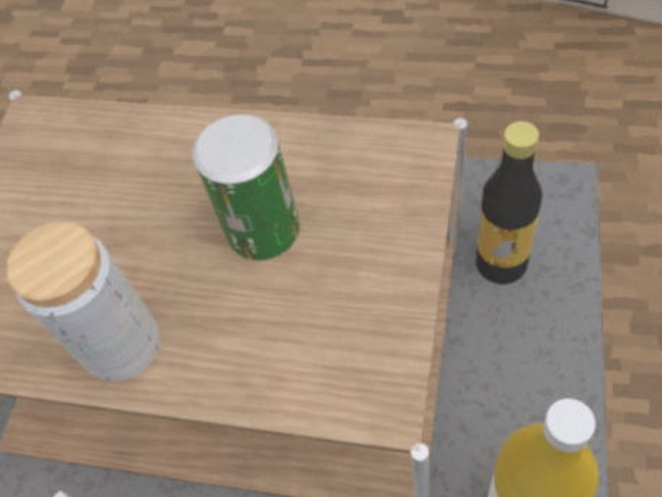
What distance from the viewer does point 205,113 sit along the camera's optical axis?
2.531 feet

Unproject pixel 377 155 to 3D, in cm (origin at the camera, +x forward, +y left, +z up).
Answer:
(72.0, -4.4, 8.7)

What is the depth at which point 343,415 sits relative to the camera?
591 mm

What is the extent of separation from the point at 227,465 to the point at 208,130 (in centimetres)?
37.8

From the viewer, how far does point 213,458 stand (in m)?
0.806

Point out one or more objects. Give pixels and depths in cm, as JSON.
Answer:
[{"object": "bottle", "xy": [542, 484], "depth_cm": 55.0}, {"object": "can", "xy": [247, 185], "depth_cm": 57.7}]

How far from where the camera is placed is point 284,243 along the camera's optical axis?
0.659 meters

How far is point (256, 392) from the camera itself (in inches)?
23.97

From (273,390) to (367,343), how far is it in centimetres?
8.4

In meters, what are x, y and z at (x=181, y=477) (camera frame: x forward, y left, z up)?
(0.799, 0.156, -0.239)

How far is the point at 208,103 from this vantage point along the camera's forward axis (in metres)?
2.302

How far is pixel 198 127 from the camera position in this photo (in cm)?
76.2

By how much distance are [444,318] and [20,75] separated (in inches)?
80.25

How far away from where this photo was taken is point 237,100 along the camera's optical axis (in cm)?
229.5
